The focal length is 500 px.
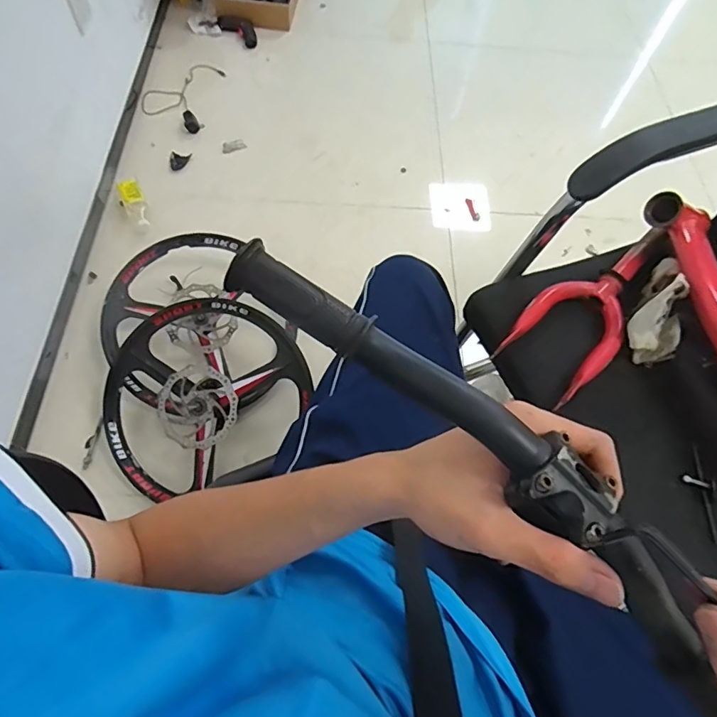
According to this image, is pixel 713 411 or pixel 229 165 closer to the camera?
pixel 713 411

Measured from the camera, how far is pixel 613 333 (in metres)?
0.659

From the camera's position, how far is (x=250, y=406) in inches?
42.83

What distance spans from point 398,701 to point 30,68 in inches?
45.93

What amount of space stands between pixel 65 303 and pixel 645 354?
1.172 m

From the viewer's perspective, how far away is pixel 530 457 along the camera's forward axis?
0.244 meters

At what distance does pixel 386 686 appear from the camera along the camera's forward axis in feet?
1.156

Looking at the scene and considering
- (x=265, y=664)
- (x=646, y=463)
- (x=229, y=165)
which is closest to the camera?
(x=265, y=664)

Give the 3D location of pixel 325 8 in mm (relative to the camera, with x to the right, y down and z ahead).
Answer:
(-124, -1302, 1814)

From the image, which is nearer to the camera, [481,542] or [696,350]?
[481,542]

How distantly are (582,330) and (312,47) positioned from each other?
57.27 inches

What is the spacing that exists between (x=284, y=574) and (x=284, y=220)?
3.676ft

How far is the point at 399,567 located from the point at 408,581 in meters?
0.014

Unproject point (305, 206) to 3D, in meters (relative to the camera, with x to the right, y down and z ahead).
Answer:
(-0.151, -0.432, 1.394)

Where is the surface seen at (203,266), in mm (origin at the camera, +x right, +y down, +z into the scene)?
(-389, -230, 1228)

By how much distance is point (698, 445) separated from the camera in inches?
25.06

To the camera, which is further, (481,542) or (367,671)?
(367,671)

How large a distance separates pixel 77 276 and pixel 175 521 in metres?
1.051

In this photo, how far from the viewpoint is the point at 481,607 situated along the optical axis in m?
0.455

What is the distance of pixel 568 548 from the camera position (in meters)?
0.233

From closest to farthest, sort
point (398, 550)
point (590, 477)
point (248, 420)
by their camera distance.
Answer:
1. point (590, 477)
2. point (398, 550)
3. point (248, 420)

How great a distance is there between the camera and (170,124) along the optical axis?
57.98 inches

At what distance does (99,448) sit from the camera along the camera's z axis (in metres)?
1.029
